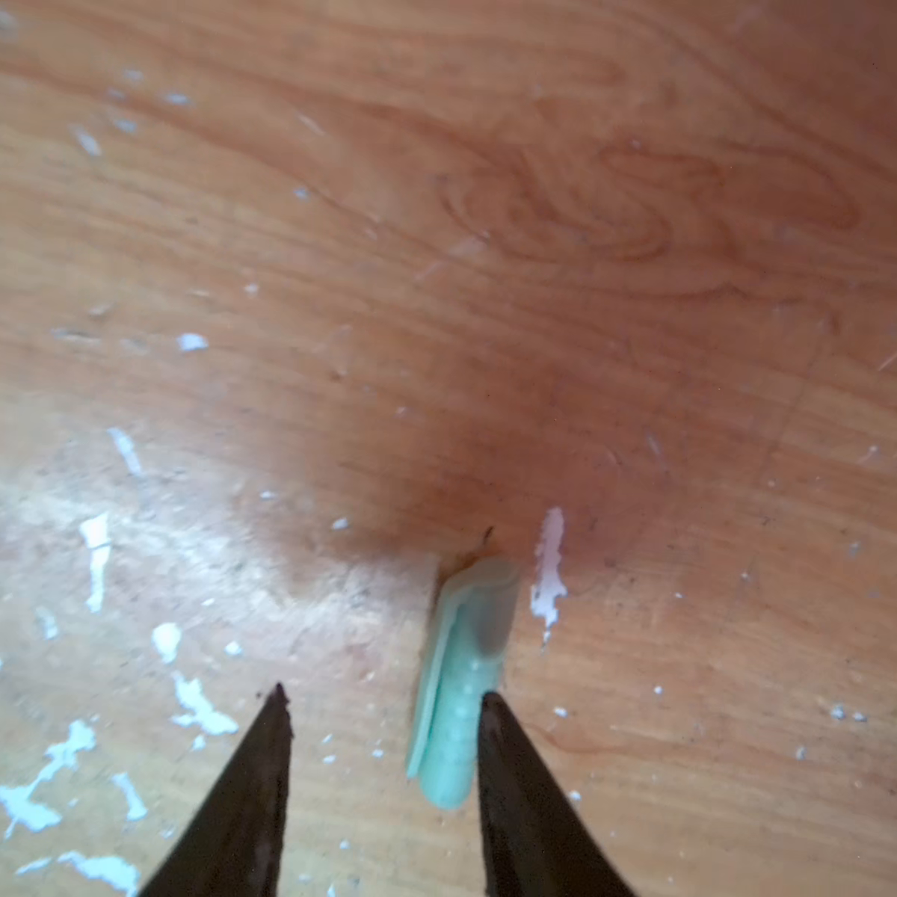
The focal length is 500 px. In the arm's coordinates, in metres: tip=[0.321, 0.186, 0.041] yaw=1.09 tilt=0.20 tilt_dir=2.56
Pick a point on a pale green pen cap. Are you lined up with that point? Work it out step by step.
Pale green pen cap: at (472, 621)
Going straight down, the gripper lands at: (376, 628)
Gap right in the image ≈ 0.022 m
Gap up in the image ≈ 0.006 m
Image right, in the arm's axes = (cos(yaw), sin(yaw)) = (cos(1.09), sin(1.09)) = (0.462, 0.887)
Image up, in the arm's axes = (-sin(yaw), cos(yaw)) = (-0.887, 0.462)
Move = gap right × image right + gap up × image up = 0.022 × (0.462, 0.887) + 0.006 × (-0.887, 0.462) = (0.005, 0.022) m
New position = tip + move = (0.321, 0.186) + (0.005, 0.022) = (0.326, 0.208) m
Distance to move = √(0.005² + 0.022²) = 0.023 m
Lined up (within 0.02 m)? 0.023 ≥ 0.02, so no
